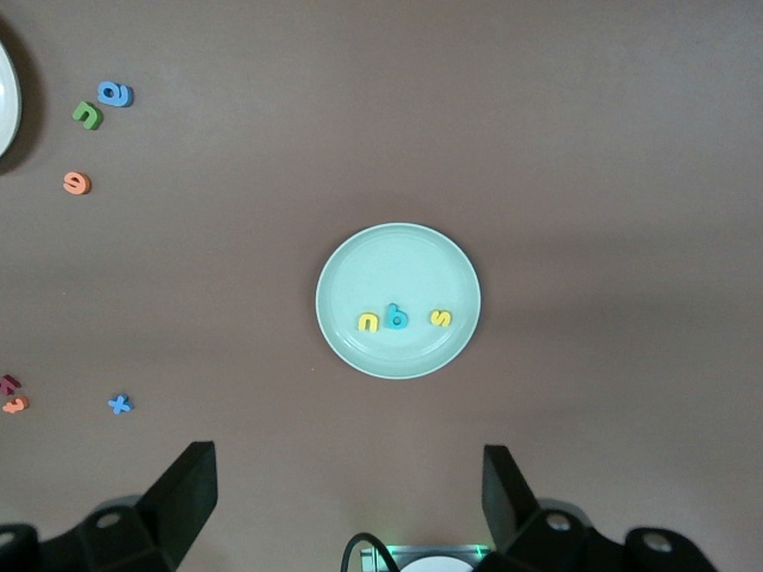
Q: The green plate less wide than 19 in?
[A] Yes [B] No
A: [A]
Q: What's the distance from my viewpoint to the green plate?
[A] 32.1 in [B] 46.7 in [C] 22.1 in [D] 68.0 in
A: [C]
